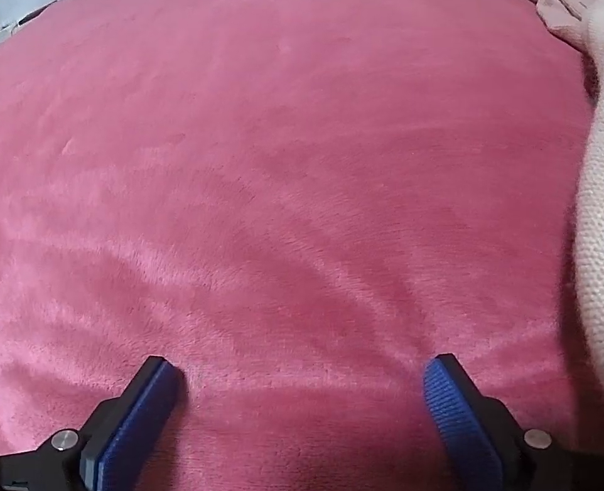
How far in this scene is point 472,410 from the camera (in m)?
0.079

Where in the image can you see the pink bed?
[244,129]

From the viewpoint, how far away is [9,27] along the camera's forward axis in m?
1.349

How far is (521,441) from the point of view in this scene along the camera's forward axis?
0.068 metres

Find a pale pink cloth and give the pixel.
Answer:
(561, 1)

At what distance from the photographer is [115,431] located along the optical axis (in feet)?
0.242

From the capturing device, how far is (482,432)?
0.072 metres

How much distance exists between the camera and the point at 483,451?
0.070 meters
